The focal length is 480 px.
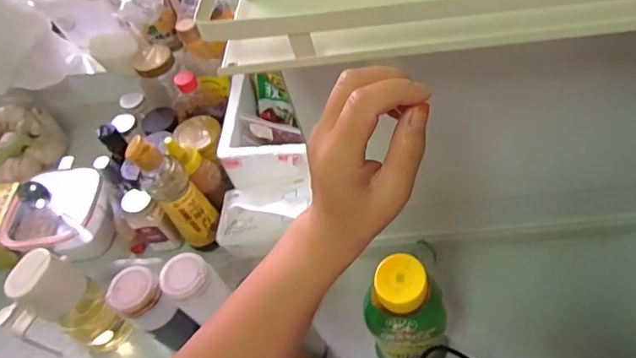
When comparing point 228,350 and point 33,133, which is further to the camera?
point 33,133

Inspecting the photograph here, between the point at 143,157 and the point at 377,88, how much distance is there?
484mm

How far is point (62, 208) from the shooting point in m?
0.849

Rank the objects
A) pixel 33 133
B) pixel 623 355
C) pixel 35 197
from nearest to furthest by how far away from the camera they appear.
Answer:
pixel 623 355, pixel 35 197, pixel 33 133

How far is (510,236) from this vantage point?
683 millimetres

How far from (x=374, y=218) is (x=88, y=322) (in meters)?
0.605

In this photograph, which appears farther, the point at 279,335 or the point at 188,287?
the point at 188,287

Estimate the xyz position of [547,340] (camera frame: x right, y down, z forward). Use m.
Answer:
(0.317, 0.222, 0.644)

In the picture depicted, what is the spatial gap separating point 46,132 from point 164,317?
56.3 cm

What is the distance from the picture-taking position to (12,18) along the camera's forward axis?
911mm

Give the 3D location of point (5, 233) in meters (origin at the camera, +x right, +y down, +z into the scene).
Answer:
(-0.469, 0.078, 0.842)

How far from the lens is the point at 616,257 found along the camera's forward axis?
652 mm

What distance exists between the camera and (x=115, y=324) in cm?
79.5

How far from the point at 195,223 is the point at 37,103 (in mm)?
467

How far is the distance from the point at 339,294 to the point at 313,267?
41.9cm

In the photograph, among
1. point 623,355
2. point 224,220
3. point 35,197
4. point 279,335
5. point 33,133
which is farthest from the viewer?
point 33,133

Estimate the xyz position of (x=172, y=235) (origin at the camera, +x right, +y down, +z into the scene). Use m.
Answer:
(-0.222, 0.086, 0.826)

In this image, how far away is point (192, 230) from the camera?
0.783 metres

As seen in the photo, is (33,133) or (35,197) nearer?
(35,197)

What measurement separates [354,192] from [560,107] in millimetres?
463

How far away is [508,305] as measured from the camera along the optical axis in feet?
2.190

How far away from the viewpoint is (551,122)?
2.053 ft

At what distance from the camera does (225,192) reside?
31.87 inches
